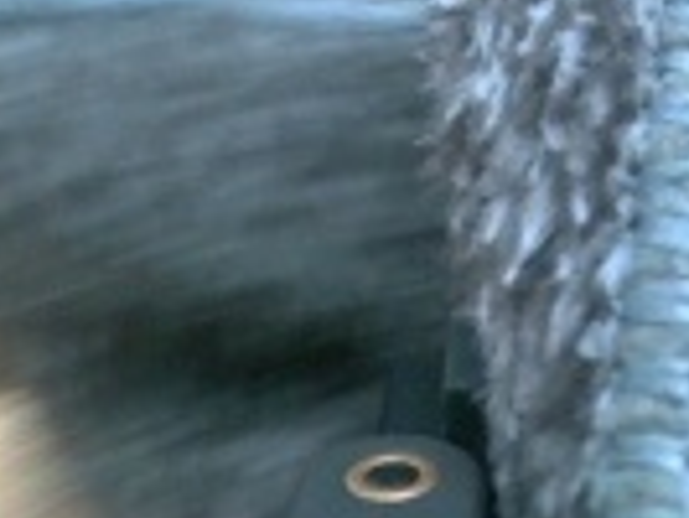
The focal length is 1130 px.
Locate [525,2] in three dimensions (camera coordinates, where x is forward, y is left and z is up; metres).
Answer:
(0.084, -0.014, 0.019)

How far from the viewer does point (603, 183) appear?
0.246ft

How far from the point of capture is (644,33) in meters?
0.07

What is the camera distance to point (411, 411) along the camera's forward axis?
0.09m

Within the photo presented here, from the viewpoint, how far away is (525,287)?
3.06 inches

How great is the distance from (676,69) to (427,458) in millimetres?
32

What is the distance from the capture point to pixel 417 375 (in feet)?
0.31

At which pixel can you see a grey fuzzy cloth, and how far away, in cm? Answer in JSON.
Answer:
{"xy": [624, 95], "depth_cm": 7.5}

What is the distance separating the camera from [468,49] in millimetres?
87

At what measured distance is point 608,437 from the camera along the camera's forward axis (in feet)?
0.23

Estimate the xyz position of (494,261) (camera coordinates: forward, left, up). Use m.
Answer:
(0.080, -0.011, 0.000)

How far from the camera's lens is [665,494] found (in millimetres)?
67
